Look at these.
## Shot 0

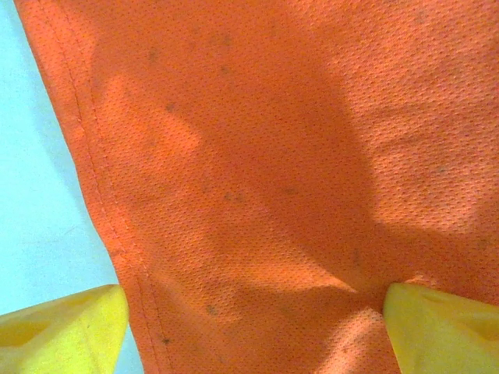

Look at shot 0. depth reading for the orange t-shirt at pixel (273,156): 9 centimetres
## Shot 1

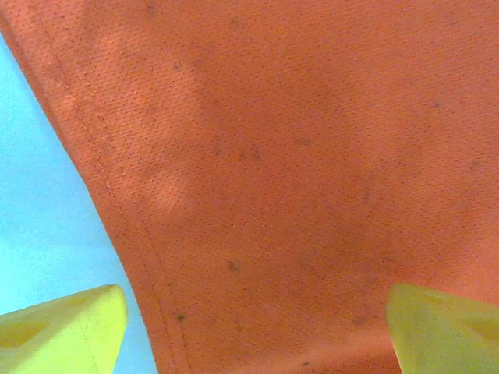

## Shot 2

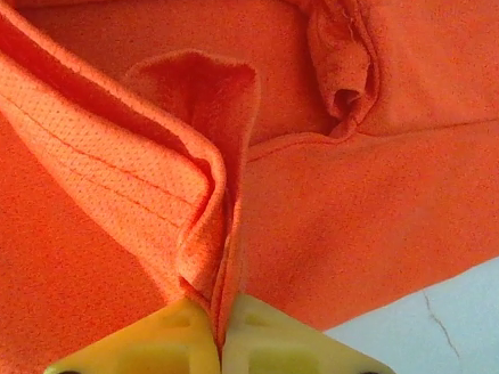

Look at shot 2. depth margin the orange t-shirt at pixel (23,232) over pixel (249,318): 4 centimetres
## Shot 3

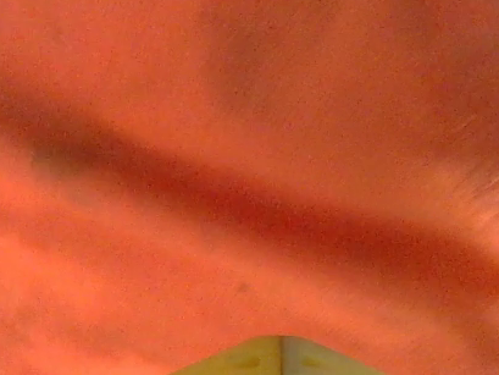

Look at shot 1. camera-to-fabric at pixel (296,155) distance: 10 centimetres
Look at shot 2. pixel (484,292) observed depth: 21 centimetres
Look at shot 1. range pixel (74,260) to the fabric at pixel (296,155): 9 centimetres
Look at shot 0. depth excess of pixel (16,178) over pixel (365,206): 3 centimetres
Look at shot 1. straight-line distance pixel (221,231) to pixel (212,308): 3 centimetres
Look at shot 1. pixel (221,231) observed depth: 11 centimetres
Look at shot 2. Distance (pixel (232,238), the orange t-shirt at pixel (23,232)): 7 centimetres
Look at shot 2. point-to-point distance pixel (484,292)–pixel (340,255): 8 centimetres
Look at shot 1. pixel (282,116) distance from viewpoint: 10 centimetres
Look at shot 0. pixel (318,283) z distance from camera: 10 centimetres
